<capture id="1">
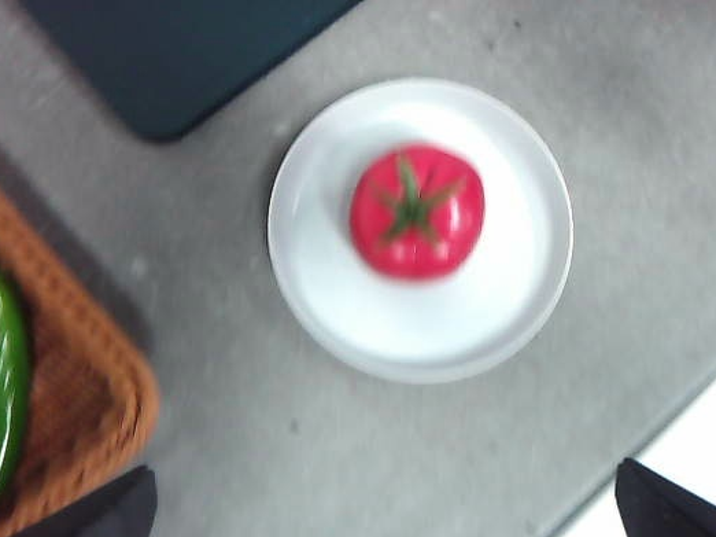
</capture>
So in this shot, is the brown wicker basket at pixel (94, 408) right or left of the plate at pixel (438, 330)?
Left.
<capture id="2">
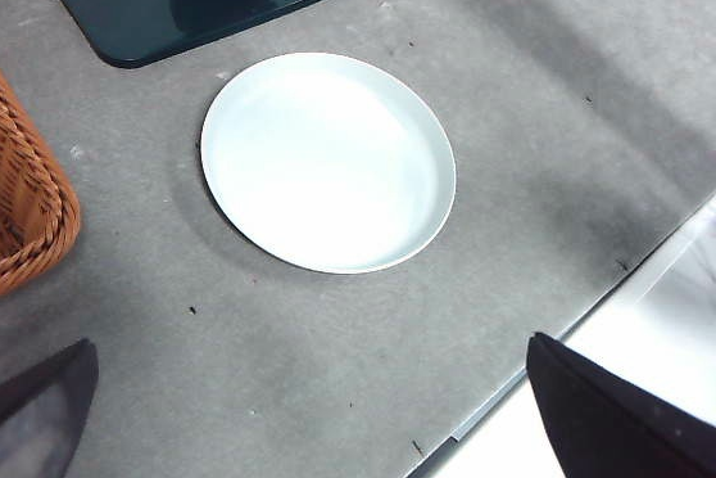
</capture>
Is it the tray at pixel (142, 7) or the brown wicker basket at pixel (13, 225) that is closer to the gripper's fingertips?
The brown wicker basket.
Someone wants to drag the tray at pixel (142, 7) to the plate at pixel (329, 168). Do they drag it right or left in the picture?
Right.
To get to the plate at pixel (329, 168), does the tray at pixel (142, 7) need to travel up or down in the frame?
Down.
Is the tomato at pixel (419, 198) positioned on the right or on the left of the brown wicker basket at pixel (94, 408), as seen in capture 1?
Right.
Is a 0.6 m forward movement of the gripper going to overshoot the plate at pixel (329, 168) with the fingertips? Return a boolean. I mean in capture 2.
True
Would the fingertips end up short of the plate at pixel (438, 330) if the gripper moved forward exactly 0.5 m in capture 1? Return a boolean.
False
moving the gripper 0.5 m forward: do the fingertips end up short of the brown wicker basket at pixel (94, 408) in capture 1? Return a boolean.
False
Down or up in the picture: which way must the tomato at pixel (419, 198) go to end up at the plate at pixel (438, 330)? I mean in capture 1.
Down.
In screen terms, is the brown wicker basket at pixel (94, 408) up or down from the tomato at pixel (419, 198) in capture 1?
Down.
